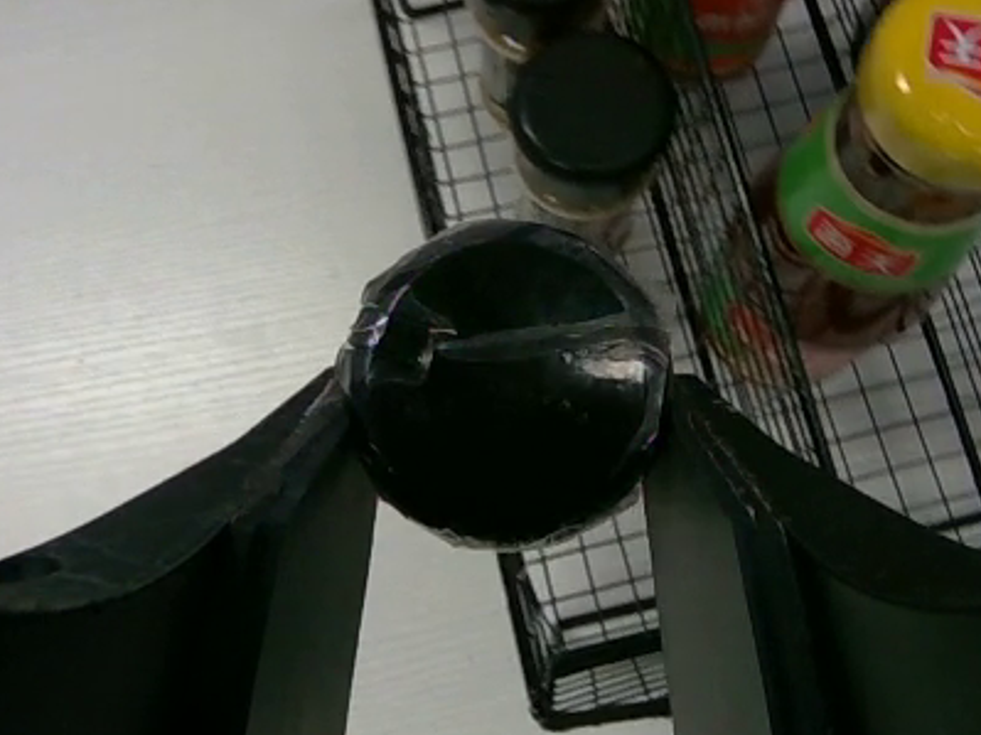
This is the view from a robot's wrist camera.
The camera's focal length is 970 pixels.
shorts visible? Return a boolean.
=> false
